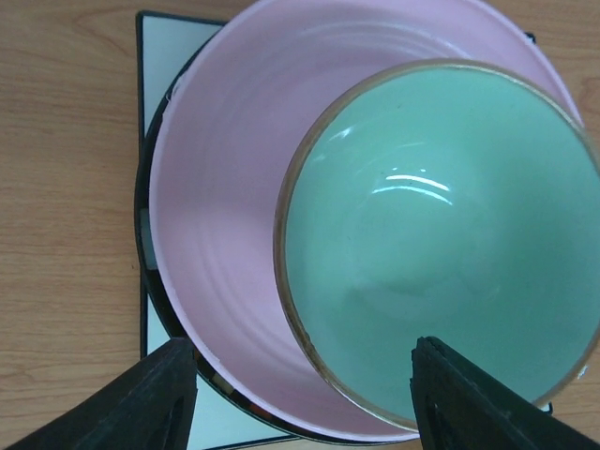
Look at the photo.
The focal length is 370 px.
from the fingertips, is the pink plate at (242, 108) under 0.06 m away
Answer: No
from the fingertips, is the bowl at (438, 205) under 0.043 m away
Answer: No
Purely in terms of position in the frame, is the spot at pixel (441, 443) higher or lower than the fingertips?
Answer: Lower
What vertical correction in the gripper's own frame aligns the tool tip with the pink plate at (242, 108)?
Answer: Up by 0.051 m
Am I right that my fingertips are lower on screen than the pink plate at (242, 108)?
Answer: Yes
